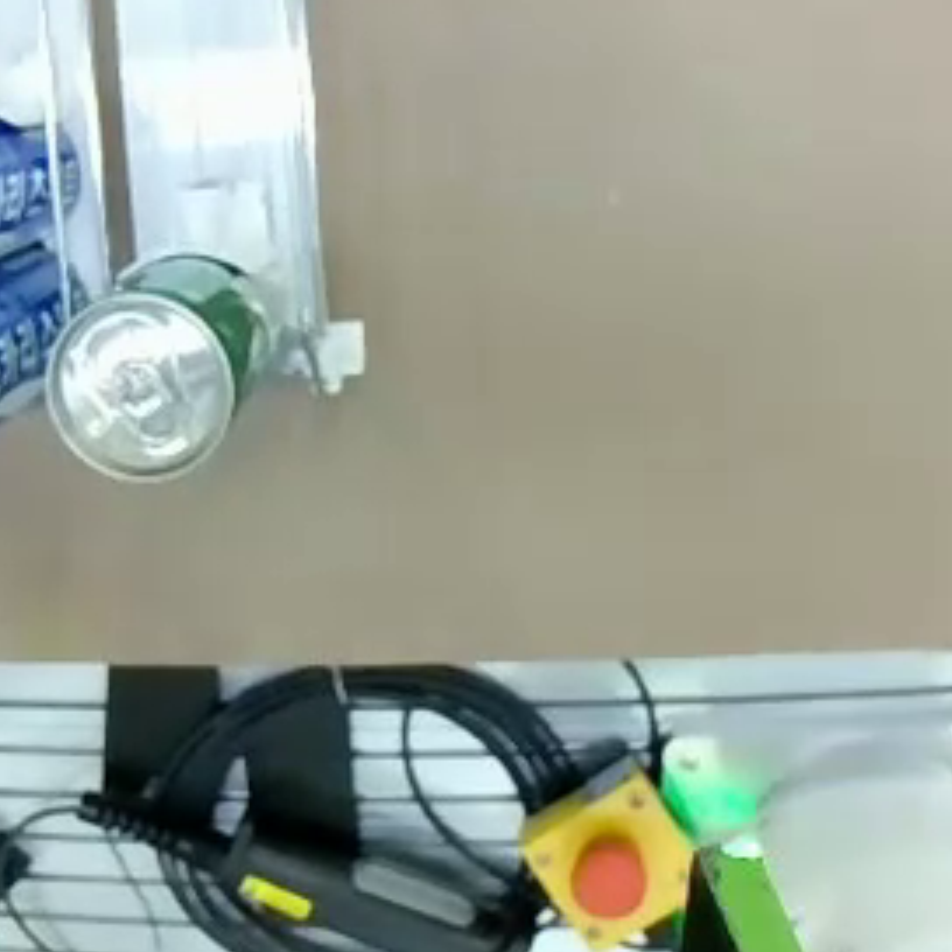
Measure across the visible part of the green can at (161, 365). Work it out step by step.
Physical span ≈ 5.0 cm
Edge pixels: (77, 315), (237, 411)
Apparent span = √((237 - 77)² + (411 - 315)²) = 187 px
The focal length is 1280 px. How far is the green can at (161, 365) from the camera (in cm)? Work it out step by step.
Depth = focal length · physical span / apparent span = 1280 · 5.0 / 187 = 34.2 cm
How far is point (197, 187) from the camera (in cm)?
44.6
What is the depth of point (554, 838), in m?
0.633
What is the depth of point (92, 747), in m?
0.706
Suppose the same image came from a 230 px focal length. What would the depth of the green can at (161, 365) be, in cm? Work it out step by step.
Depth = focal length · physical span / apparent span = 230 · 5.0 / 187 = 6.1 cm
